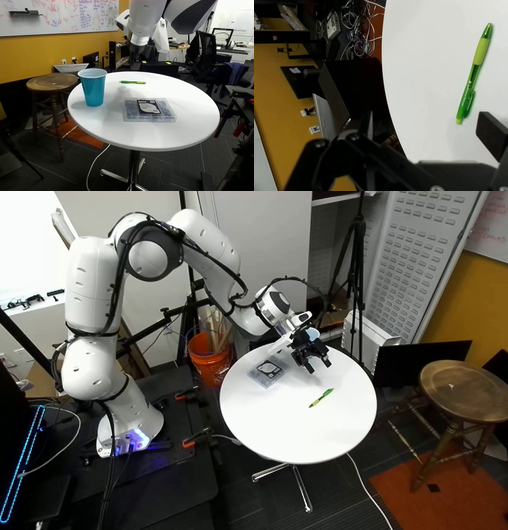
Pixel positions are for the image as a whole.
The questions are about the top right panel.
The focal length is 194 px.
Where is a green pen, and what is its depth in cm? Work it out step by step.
Position in the image: (473, 77)
Edge pixels: (459, 124), (490, 23)
Size in the image = √((490 - 459)² + (124 - 23)²) = 106 px
True size ≈ 13.4 cm
Distance = focal length × true size / size in the image = 194 × 13.4 / 106 = 24.5 cm
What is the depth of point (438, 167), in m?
0.093
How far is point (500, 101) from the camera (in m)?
0.229
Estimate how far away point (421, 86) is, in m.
0.317
